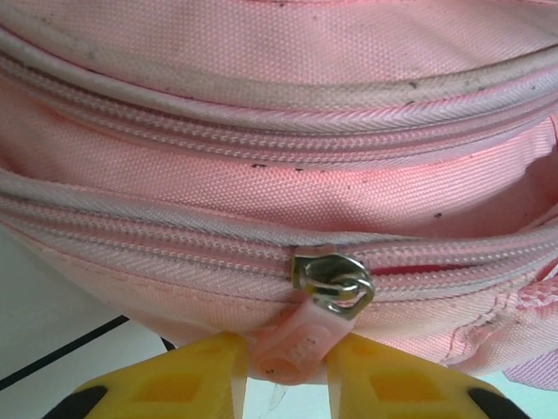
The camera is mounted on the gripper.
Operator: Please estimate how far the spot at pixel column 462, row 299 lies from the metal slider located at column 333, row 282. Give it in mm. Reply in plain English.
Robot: Measured in 3D, the distance from the spot at pixel column 462, row 299 to the metal slider located at column 333, row 282 is 30 millimeters.
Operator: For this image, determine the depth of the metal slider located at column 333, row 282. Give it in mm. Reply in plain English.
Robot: The metal slider located at column 333, row 282 sits 66 millimeters from the camera.
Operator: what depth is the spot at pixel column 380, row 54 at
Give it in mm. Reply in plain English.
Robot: The spot at pixel column 380, row 54 has a depth from the camera of 66 millimeters.
